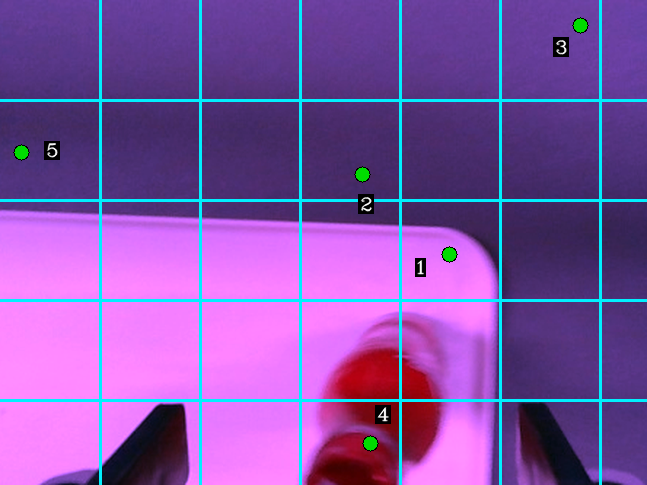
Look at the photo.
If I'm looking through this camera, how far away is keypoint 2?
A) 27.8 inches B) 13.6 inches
B) 13.6 inches
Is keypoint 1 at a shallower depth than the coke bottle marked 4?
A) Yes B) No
B) No
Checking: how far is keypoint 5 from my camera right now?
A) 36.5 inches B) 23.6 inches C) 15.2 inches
C) 15.2 inches
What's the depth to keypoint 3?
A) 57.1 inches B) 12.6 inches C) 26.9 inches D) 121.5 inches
B) 12.6 inches
